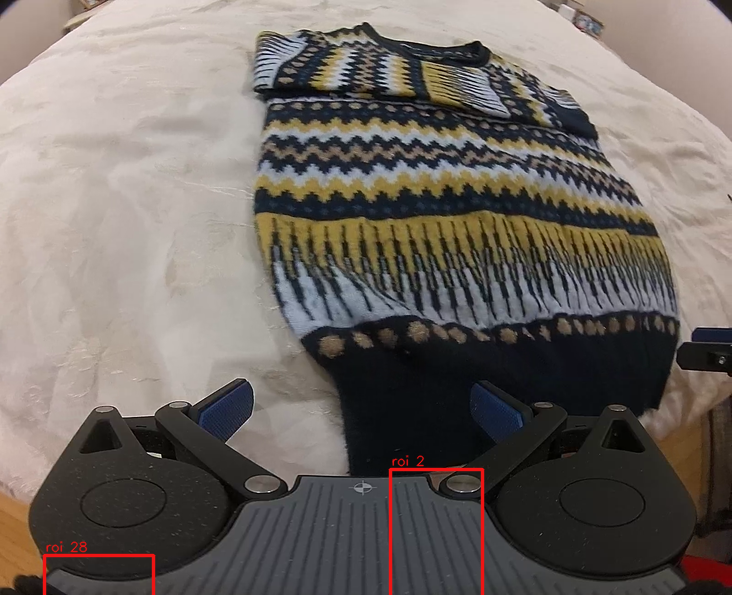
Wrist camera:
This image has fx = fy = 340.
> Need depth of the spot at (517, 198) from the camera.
Around 0.249 m.
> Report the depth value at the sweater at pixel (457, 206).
Around 0.242 m.
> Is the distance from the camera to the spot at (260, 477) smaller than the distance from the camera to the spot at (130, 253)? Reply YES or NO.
YES.
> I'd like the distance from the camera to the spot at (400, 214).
Around 0.231 m.
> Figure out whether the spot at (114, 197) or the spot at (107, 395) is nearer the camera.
The spot at (107, 395).
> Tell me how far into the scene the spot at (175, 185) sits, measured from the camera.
Around 0.215 m.
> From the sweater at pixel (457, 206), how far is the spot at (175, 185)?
Around 0.210 m.
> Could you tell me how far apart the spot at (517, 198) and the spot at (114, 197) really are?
Around 0.318 m.
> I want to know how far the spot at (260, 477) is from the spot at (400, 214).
Around 0.201 m.
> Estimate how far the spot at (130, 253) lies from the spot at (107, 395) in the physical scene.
Around 0.094 m.
